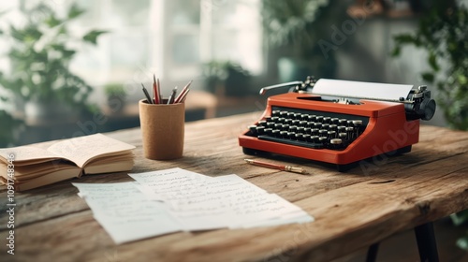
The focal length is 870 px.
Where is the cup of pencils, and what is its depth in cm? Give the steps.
Position in the image: (163, 123)
Edge pixels: (158, 80), (162, 159)
Apparent size = √((162 − 158)² + (159 − 80)²) = 79 px
Actual size ≈ 15.3 cm
Depth = focal length × actual size ÷ apparent size = 870 × 15.3 ÷ 79 = 168.5 cm
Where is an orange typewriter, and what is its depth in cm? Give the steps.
Position in the image: (340, 120)
Edge pixels: (239, 137), (433, 112)
Apparent size = √((433 − 239)² + (137 − 112)²) = 196 px
Actual size ≈ 38.2 cm
Depth = focal length × actual size ÷ apparent size = 870 × 38.2 ÷ 196 = 169.6 cm
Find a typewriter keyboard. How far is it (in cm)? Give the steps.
Position in the image: (309, 128)
Edge pixels: (249, 126), (363, 130)
Apparent size = √((363 − 249)² + (130 − 126)²) = 114 px
Actual size ≈ 22.2 cm
Depth = focal length × actual size ÷ apparent size = 870 × 22.2 ÷ 114 = 169.4 cm
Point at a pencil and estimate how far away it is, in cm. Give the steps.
Position in the image: (277, 167)
Edge pixels: (244, 159), (307, 172)
Apparent size = √((307 − 244)² + (172 − 159)²) = 64 px
Actual size ≈ 11.6 cm
Depth = focal length × actual size ÷ apparent size = 870 × 11.6 ÷ 64 = 157.7 cm
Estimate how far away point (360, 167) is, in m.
1.62
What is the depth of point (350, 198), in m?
1.43
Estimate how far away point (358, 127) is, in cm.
164.7
